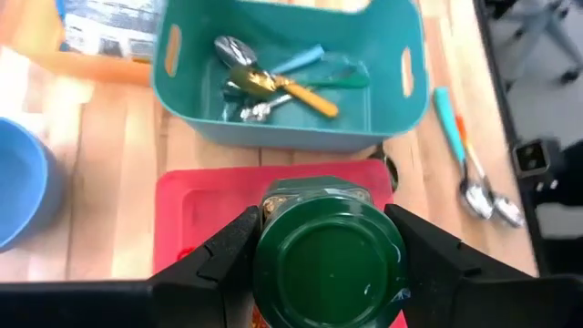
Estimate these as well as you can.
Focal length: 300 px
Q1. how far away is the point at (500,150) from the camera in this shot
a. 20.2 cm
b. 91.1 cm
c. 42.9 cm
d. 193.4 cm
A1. c

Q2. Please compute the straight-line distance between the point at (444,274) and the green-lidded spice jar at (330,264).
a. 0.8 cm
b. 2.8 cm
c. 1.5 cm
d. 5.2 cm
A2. b

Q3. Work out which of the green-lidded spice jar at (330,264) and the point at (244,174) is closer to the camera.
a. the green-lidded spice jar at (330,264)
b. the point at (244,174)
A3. a

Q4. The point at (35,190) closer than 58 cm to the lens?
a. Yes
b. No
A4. a

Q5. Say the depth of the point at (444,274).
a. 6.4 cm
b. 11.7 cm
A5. a

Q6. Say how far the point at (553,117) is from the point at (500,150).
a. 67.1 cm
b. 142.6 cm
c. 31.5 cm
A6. b

